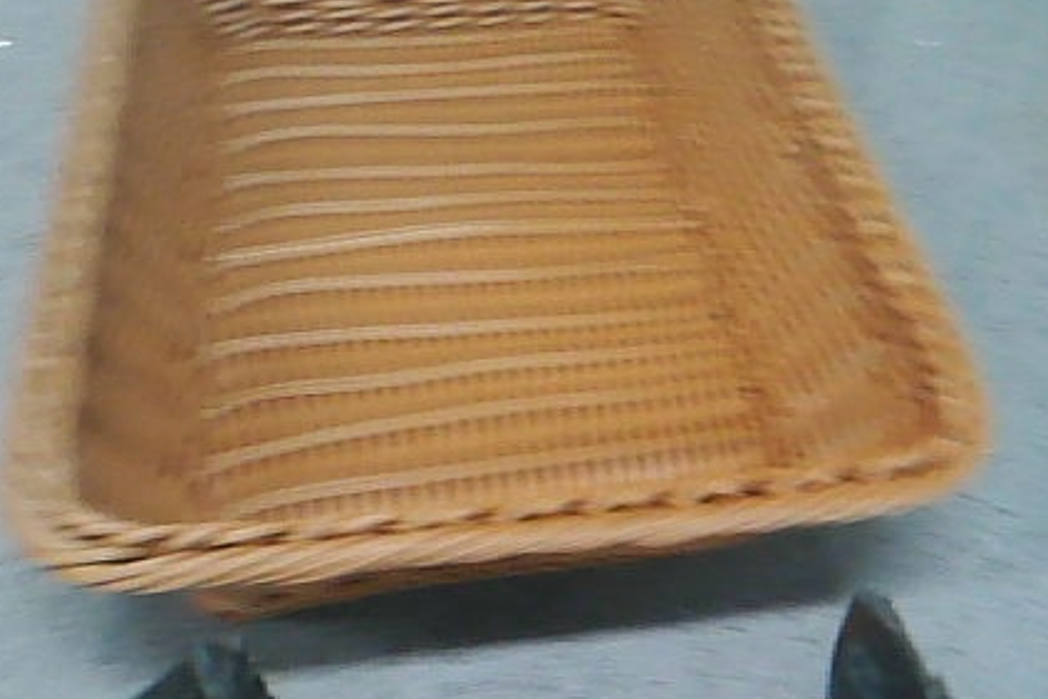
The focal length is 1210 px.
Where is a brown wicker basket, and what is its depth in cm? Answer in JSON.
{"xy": [481, 251], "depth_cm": 42.1}
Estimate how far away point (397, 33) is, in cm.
50.7
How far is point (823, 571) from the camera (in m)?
0.356
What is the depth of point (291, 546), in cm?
26.8
